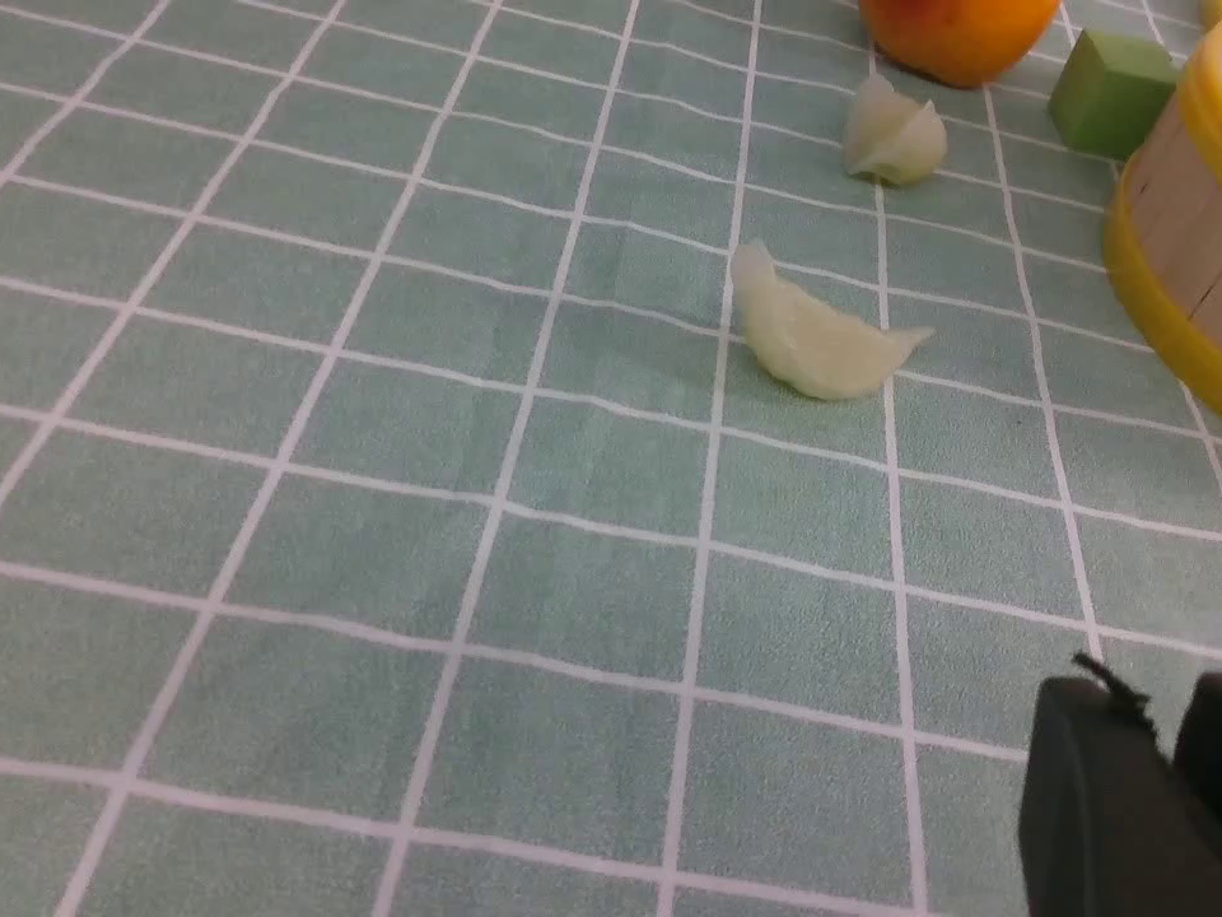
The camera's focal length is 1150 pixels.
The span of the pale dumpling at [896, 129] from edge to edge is 1.4 inches.
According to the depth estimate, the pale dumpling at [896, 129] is 15.8 inches from the camera.
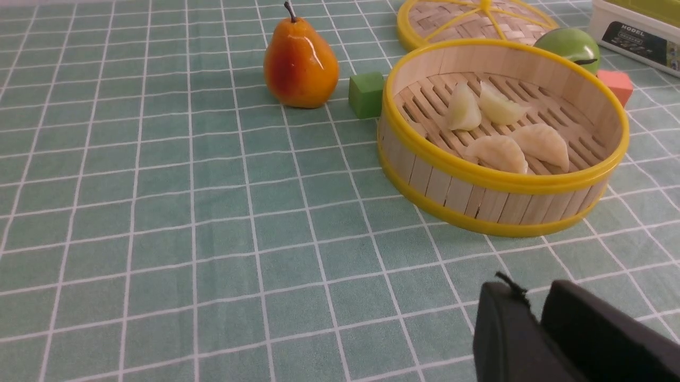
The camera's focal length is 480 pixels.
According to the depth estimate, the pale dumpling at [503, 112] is 18.5 inches from the camera.
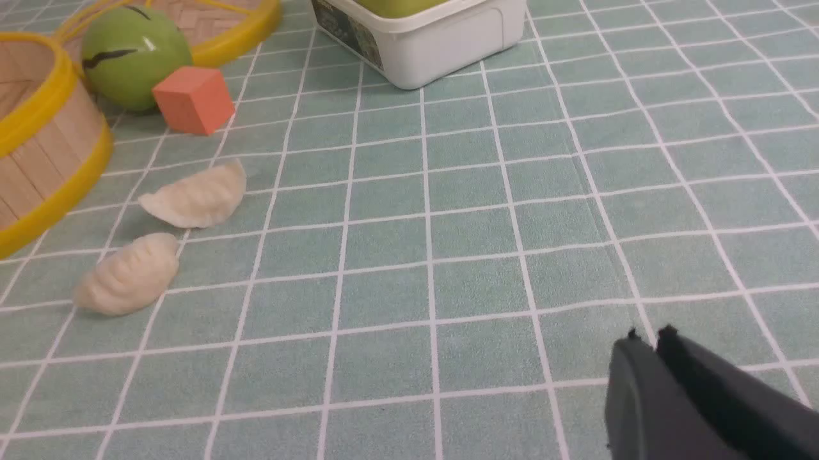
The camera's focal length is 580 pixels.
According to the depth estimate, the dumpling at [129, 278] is 12.3 inches from the camera.
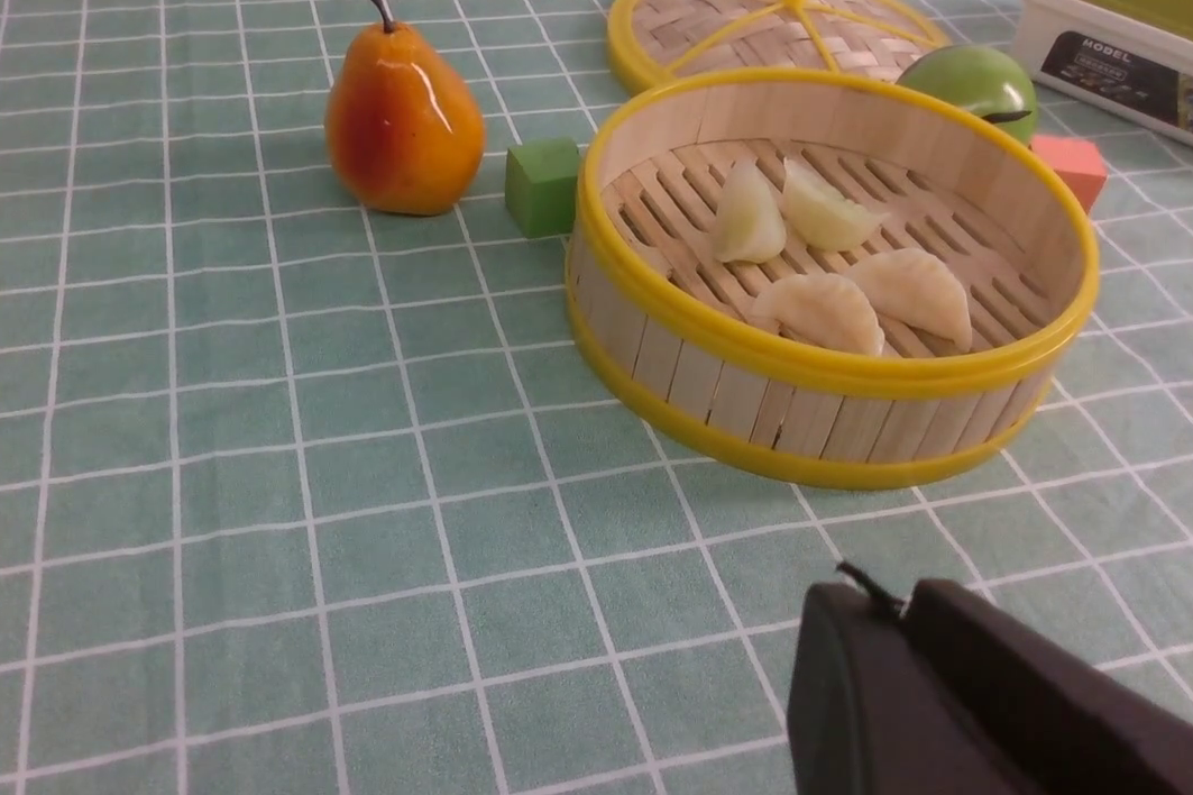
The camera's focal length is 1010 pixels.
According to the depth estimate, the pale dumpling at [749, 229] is 18.2 inches from the camera.
